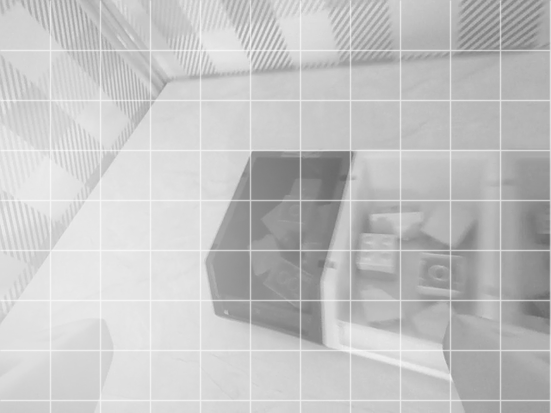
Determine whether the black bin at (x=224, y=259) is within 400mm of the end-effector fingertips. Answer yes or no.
Yes

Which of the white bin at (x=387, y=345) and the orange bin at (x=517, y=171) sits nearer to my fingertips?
The white bin

